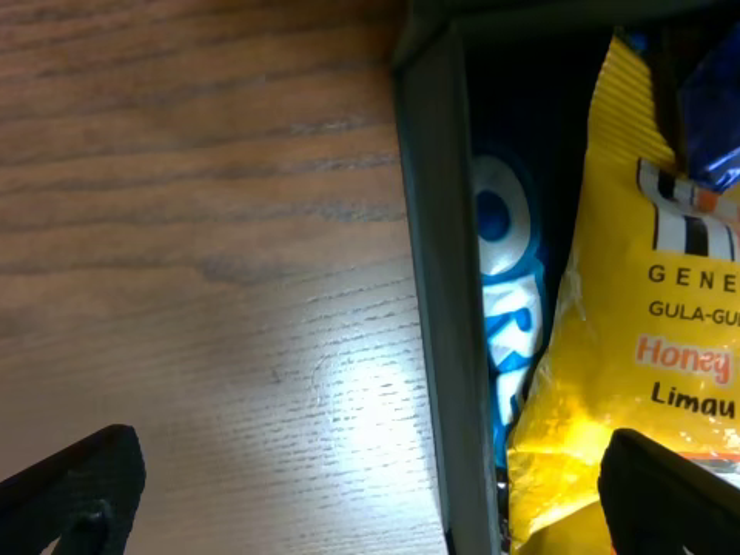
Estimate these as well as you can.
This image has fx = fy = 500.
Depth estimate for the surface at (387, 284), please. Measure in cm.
About 17.1 cm.
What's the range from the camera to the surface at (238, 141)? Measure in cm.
15.5 cm or so.
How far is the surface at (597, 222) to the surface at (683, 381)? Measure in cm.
It comes to 3.5 cm.
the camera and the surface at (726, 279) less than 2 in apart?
no
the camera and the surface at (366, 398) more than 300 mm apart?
no
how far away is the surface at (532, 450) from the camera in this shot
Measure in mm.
That's 127 mm.
